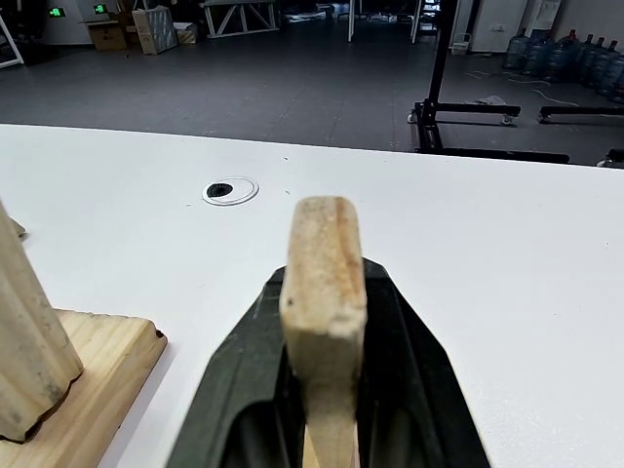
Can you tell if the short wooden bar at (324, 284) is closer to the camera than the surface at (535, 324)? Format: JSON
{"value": true}
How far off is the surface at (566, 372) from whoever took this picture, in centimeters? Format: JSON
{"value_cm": 16.1}
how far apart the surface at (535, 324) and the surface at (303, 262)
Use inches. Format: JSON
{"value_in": 7.3}
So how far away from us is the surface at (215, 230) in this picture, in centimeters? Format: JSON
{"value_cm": 24.4}
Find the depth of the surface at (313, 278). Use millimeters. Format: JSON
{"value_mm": 58}
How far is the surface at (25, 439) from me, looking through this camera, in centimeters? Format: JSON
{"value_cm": 12.0}
